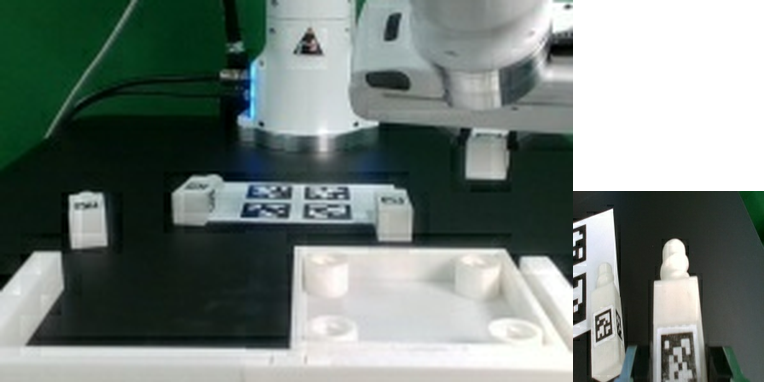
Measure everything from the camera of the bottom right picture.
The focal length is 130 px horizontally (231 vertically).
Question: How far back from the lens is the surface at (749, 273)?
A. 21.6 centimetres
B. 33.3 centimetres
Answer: A

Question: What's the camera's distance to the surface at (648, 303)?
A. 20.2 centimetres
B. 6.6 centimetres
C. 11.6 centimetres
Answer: A

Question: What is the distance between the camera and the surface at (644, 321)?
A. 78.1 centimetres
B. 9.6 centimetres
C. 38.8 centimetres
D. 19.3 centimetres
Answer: D

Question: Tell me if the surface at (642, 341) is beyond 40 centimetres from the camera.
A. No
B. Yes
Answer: A

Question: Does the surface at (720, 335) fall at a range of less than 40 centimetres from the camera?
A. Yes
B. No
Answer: A

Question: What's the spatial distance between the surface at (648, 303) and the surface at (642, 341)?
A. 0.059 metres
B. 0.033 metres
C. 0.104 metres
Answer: B

